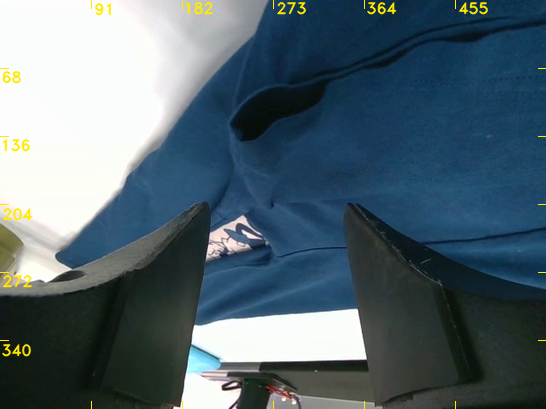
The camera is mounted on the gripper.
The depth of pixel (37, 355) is 5.0 cm.
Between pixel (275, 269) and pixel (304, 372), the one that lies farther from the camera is pixel (304, 372).
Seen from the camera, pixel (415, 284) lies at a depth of 7.6 cm.
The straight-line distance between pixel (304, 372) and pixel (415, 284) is 38.6 cm.
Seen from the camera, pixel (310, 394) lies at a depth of 46.3 cm.
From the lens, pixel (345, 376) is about 38.2 cm away.
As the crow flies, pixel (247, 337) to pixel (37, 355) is 37.8 cm.
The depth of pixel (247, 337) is 40.1 cm.
